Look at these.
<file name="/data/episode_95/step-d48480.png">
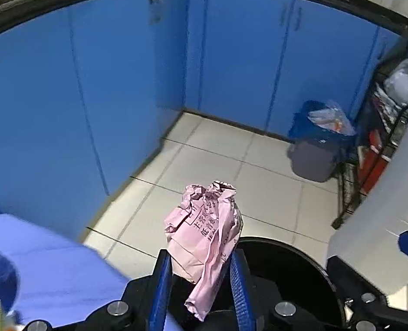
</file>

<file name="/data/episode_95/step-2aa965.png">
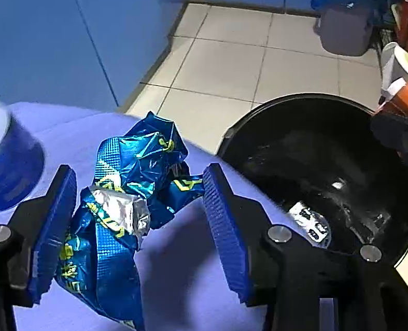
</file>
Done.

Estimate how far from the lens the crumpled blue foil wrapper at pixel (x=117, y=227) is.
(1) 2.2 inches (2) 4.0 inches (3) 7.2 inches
2
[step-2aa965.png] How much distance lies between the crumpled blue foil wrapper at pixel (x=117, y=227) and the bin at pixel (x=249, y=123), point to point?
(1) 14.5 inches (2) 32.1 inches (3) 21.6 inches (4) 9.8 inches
4
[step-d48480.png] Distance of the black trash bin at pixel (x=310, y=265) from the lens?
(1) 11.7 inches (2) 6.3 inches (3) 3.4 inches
1
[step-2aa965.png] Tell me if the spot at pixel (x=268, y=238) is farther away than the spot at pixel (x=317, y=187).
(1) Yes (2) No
2
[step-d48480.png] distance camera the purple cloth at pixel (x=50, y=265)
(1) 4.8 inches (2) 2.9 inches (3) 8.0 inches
3
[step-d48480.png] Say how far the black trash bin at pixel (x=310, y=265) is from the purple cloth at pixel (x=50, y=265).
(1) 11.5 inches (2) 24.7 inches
1
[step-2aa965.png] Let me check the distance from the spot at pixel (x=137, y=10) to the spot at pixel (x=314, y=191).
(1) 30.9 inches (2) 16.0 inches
1
